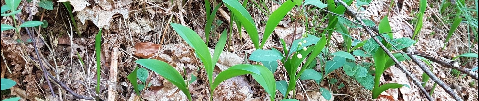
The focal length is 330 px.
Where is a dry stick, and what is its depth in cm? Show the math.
Pixel: (38, 58)
Edge pixels: (17, 14), (55, 96)
Size in the image = √((55 − 17)² + (96 − 14)²) = 90 px
True size ≈ 21.5 cm
Distance = focal length × true size / size in the image = 330 × 21.5 / 90 = 78.8 cm
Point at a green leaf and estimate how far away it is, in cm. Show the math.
Pixel: (197, 47)
Edge pixels: (174, 23), (212, 80)
Size in the image = √((212 − 174)² + (80 − 23)²) = 69 px
True size ≈ 14.0 cm
Distance = focal length × true size / size in the image = 330 × 14.0 / 69 = 67.0 cm
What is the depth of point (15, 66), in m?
0.787
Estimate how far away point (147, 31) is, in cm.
95.4
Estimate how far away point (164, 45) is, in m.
0.944
